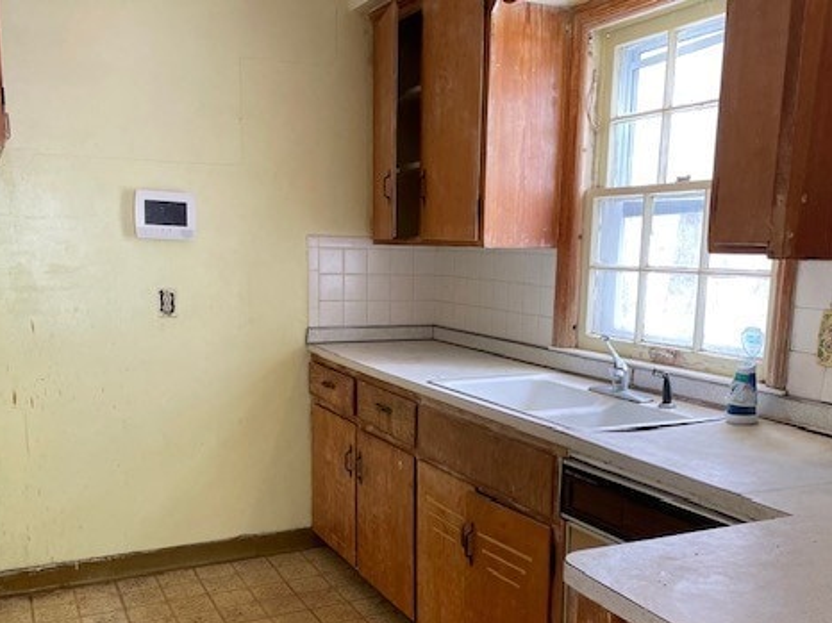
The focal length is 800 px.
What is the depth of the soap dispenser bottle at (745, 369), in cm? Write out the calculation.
Edge pixels: (748, 326), (740, 424)
Physical span ≈ 25.1 cm
Span in pixels = √((748 − 740)² + (424 − 326)²) = 98 px
Depth = focal length × physical span / span in pixels = 800 × 25.1 / 98 = 204.9 cm
